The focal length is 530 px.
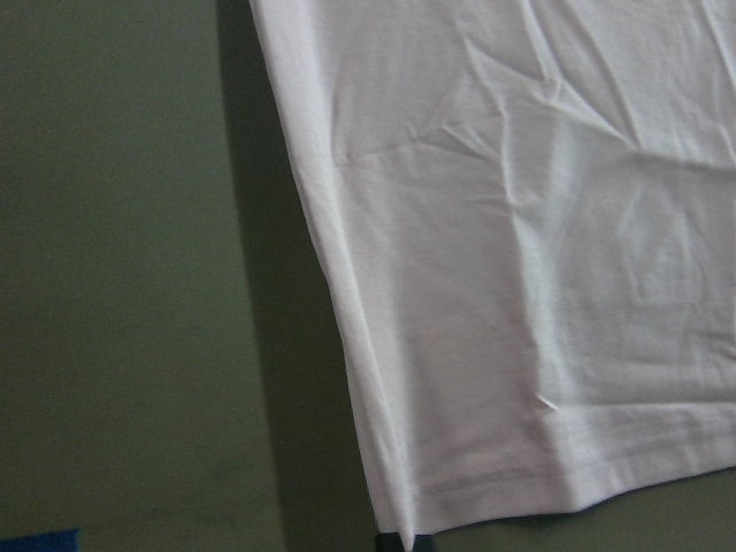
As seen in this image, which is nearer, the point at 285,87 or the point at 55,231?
the point at 55,231

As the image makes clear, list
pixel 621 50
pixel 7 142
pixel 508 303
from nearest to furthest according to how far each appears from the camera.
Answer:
1. pixel 7 142
2. pixel 508 303
3. pixel 621 50

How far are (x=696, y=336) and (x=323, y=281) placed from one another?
0.167m

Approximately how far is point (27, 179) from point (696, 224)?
26.9cm

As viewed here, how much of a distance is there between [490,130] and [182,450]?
0.551ft

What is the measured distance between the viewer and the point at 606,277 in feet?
0.745

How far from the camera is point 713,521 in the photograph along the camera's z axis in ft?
0.748

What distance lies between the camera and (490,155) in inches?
8.62

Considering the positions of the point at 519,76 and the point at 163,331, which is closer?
the point at 163,331

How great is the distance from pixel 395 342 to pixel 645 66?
0.175m

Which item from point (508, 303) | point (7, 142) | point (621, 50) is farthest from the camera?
point (621, 50)

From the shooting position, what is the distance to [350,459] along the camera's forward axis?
0.627ft

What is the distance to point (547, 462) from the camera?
0.693 ft

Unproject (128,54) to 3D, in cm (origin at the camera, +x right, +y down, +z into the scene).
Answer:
(-8.4, -7.8, 18.6)

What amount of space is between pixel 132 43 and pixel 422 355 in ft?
0.501

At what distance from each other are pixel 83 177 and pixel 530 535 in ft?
0.682

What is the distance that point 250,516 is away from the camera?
0.180 m

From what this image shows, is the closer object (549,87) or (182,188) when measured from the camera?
(182,188)

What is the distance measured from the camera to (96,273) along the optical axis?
0.176 metres

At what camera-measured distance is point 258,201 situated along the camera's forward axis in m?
0.192

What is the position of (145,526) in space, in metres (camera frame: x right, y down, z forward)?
(-0.072, 0.079, 0.172)

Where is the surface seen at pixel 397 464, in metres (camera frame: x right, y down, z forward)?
(0.009, 0.058, 0.169)

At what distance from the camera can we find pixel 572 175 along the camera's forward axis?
0.749ft
